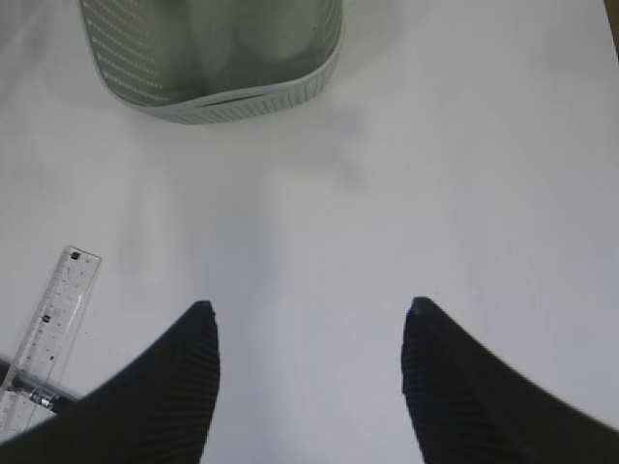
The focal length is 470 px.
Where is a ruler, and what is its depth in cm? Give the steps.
Location: (45, 345)
Edges: (22, 339), (68, 354)
Size in the image = √((68 - 22)² + (354 - 339)²) = 48 px
Real size ≈ 3.8 cm
Distance = focal length × real size / size in the image = 470 × 3.8 / 48 = 37.2 cm
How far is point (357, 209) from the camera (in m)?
0.355
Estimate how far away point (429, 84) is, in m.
0.357
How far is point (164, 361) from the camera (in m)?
0.087
